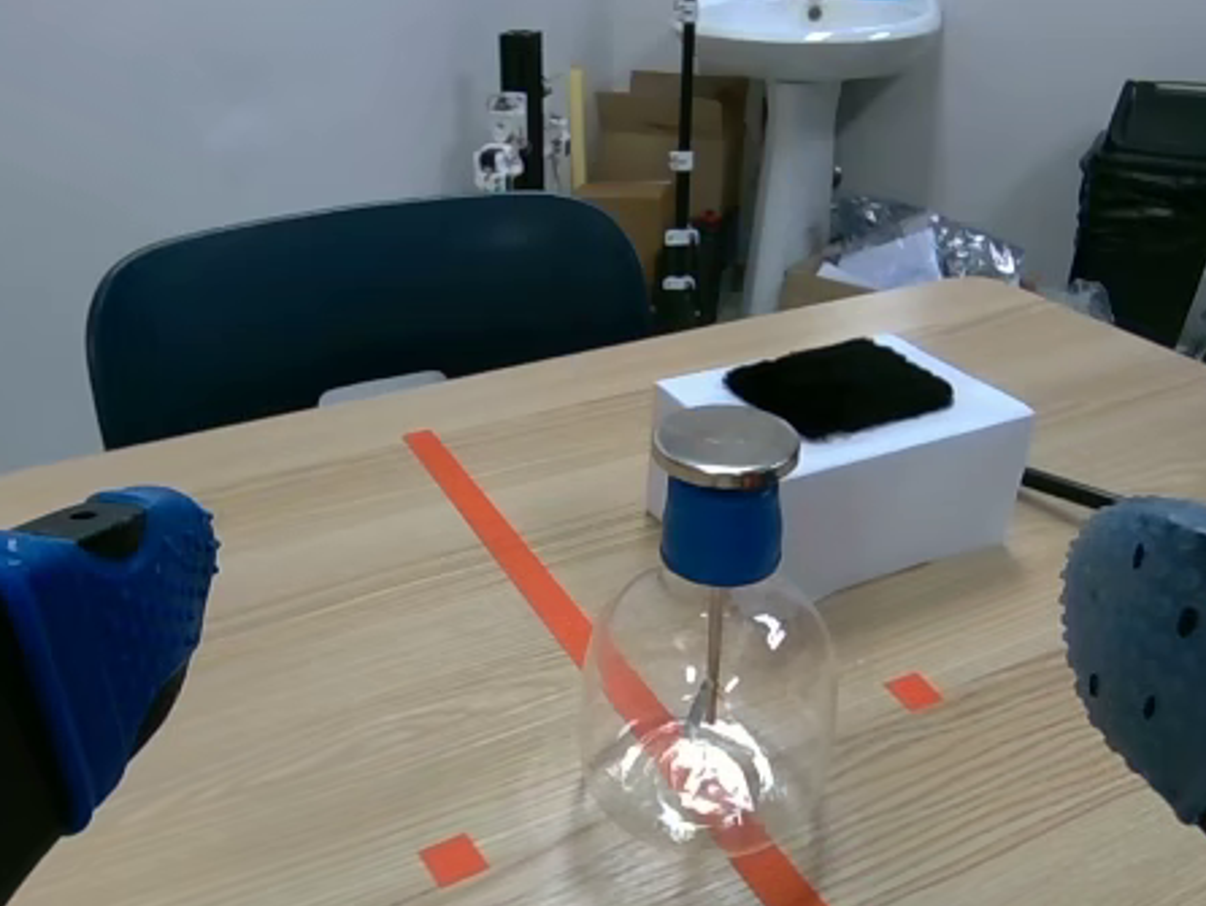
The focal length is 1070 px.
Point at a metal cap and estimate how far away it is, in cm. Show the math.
Pixel: (723, 447)
Edge pixels: (655, 448), (799, 448)
Apparent size = 799 - 655 = 144 px
Actual size ~ 4.5 cm
Distance = focal length * actual size / apparent size = 1070 * 4.5 / 144 = 33.4 cm
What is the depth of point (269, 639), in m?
0.504
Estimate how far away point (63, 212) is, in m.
1.322
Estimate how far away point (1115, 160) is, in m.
2.236
